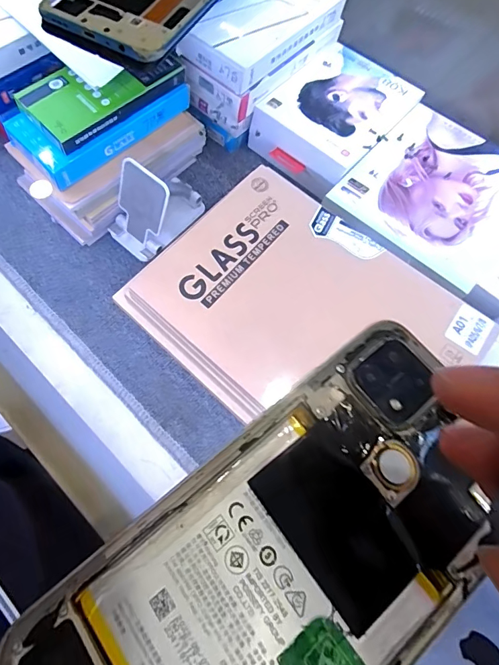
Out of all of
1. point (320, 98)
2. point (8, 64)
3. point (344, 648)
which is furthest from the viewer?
point (320, 98)

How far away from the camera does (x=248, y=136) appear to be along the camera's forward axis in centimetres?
50.7

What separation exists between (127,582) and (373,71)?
589mm

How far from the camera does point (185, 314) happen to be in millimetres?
369

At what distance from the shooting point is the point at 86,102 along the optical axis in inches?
15.11

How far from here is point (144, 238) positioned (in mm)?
438

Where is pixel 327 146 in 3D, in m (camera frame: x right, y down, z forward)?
(0.089, -0.220, 0.462)

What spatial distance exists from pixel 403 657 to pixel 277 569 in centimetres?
3.9

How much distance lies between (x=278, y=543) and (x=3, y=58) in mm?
505

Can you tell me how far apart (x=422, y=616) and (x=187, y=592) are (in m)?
0.067

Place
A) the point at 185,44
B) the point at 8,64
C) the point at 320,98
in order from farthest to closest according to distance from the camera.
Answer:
the point at 320,98
the point at 185,44
the point at 8,64

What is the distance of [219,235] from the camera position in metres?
0.392

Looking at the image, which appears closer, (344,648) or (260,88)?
(344,648)

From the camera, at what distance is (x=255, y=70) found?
42.3cm

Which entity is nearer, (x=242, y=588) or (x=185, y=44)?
(x=242, y=588)

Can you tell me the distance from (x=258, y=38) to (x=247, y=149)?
13.0cm

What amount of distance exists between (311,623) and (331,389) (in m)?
0.066

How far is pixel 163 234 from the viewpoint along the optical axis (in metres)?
0.449

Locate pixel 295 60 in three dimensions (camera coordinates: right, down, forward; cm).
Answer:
(5.7, -34.0, 47.3)

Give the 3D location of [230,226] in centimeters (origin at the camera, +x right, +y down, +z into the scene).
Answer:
(-2.0, -10.9, 39.7)

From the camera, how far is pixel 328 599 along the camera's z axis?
0.429 feet

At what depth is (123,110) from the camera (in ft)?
1.314

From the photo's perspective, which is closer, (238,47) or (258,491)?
(258,491)
